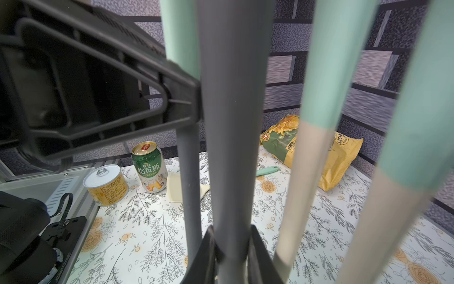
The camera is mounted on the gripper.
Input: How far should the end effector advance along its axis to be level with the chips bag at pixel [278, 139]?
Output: 0.372 m.
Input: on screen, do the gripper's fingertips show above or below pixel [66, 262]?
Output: Above.
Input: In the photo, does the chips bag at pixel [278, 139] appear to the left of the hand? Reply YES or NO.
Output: NO
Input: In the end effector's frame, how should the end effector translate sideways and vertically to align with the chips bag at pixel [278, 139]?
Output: 0.144 m to the right, then 0.117 m down.
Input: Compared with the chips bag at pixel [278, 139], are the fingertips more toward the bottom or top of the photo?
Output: Bottom.
